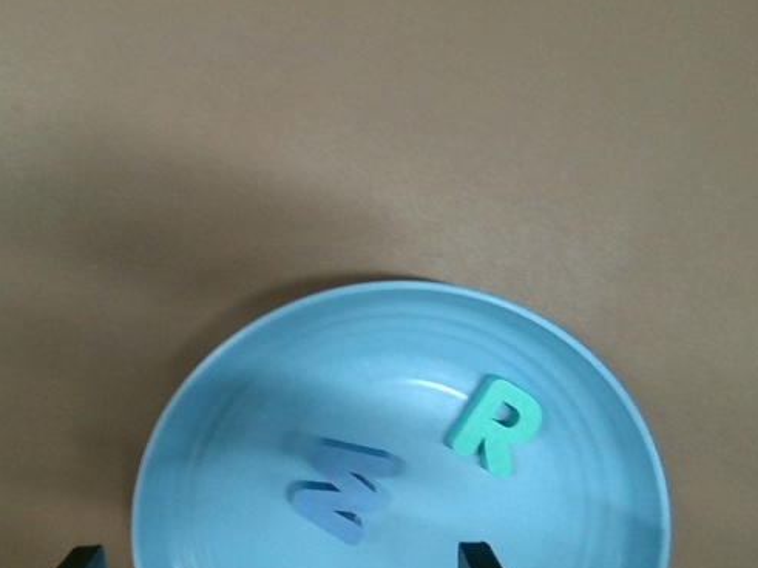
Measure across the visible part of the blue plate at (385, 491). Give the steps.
Physical size ≈ 19.0 cm
Opposite edges: (136, 491), (666, 491)
Apparent size = 666 - 136 = 530 px
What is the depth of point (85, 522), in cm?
24.6
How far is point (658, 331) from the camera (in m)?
0.229
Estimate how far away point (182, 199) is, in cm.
22.5
